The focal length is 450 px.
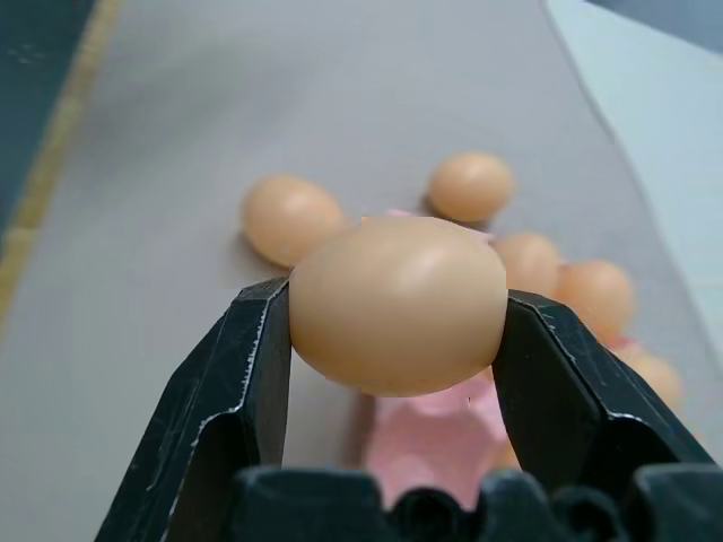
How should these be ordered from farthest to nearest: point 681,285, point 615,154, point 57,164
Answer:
point 615,154 → point 681,285 → point 57,164

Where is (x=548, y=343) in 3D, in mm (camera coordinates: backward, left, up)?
(-73, -31, -12)

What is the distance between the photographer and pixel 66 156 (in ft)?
0.656

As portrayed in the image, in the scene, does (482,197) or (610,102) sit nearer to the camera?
(482,197)

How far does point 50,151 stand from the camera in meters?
0.199

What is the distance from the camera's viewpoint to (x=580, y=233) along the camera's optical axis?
29.7cm

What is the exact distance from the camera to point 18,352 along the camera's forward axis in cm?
15.6

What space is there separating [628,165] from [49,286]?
40.9 cm

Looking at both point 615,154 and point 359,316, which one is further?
point 615,154

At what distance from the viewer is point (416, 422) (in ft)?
0.547

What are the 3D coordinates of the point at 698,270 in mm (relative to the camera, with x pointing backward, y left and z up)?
(-325, -251, 0)

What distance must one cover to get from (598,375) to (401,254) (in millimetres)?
40

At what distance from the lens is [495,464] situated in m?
0.161

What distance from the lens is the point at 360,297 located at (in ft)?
0.283

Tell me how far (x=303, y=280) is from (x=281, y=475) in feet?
0.155

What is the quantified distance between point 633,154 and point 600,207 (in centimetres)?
10.3

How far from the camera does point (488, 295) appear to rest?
88mm

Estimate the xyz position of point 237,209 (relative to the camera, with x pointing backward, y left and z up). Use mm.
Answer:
(-216, 58, 30)

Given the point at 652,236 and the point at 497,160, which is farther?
the point at 652,236

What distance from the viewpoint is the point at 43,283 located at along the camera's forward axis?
0.170 m

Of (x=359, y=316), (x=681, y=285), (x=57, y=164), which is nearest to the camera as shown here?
(x=359, y=316)

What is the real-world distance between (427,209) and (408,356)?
0.185 m

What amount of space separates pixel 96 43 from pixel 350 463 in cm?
25.0
